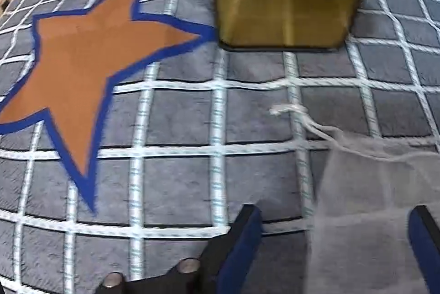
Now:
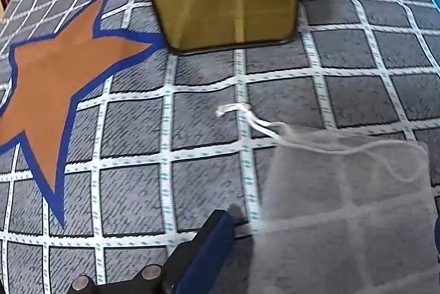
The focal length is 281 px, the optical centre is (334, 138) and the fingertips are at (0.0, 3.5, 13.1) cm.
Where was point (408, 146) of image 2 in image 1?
out of view
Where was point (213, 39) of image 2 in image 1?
[264, 39]
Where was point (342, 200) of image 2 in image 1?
[385, 202]
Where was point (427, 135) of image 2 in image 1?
out of view
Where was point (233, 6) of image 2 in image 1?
[291, 10]
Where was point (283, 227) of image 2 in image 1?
[335, 224]
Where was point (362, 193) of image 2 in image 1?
[402, 197]
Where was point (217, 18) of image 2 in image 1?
[273, 20]
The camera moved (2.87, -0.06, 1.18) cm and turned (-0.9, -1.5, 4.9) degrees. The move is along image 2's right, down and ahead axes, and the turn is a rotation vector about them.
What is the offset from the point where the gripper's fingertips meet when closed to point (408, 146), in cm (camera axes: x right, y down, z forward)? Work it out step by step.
Same point in image 1: out of view, so can't triangulate
Depth by eye ≈ 14.8 cm
Right of the camera = (x - centre x) × depth / focal length = (408 - 334) × 14.8 / 281 = 3.9 cm
Down from the camera = (y - centre y) × depth / focal length = (146 - 138) × 14.8 / 281 = 0.4 cm
From the fingertips = (right, down, depth) - fingertips = (3.9, 0.4, 14.8) - (0.0, 3.5, 13.1) = (3.9, -3.1, 1.7) cm
Would closing now pinch that exact spot? no
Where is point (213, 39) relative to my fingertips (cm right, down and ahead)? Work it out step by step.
Same point in image 1: (264, 39)
Lens distortion: too large to triangulate
Depth by eye ≈ 14.6 cm
Right of the camera ≈ -7.1 cm
Down from the camera ≈ -5.8 cm
From the fingertips = (right, down, depth) - fingertips = (-7.1, -5.8, 14.6) - (0.0, 3.5, 13.1) = (-7.1, -9.3, 1.5) cm
Would closing now pinch that exact spot? no
